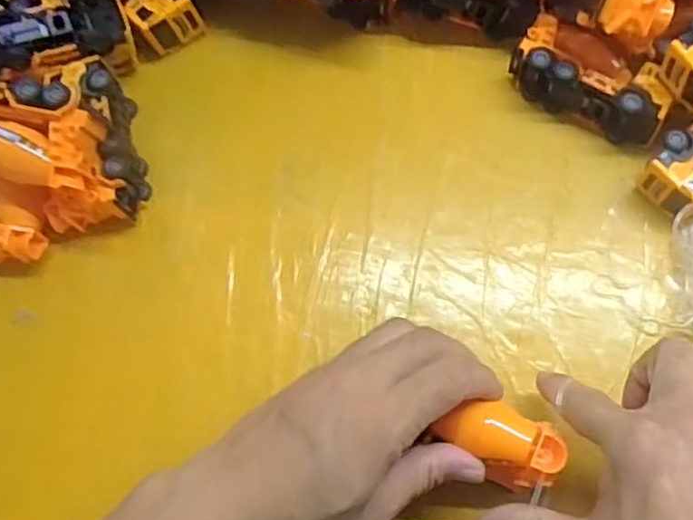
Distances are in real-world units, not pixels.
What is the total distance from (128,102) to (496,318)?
0.920ft

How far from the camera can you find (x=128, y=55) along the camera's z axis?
475 millimetres

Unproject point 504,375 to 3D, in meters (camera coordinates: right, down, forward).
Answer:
(0.092, 0.067, 0.396)

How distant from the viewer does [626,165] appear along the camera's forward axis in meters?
0.431

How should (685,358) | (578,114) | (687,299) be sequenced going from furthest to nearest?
(578,114), (687,299), (685,358)

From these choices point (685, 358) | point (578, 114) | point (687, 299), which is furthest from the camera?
point (578, 114)

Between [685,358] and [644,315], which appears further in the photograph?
[644,315]

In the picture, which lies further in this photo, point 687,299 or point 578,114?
point 578,114

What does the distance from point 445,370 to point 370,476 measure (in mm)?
58

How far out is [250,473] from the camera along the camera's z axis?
1.017ft

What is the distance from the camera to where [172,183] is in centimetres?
46.2

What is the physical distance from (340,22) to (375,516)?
33.4cm

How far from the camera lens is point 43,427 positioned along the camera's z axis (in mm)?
407

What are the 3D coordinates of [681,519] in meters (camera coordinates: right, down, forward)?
(0.131, 0.102, 0.259)

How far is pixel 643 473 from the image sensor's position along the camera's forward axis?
0.894ft

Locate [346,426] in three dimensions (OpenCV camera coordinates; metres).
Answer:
(0.001, 0.073, 0.308)

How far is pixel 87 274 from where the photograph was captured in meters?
0.441

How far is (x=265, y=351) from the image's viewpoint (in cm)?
41.8

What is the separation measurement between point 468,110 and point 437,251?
102 millimetres

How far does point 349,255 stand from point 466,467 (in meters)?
0.153

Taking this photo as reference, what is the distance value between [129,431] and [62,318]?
79 mm

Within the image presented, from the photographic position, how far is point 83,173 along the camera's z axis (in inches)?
16.32

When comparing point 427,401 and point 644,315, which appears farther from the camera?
point 644,315
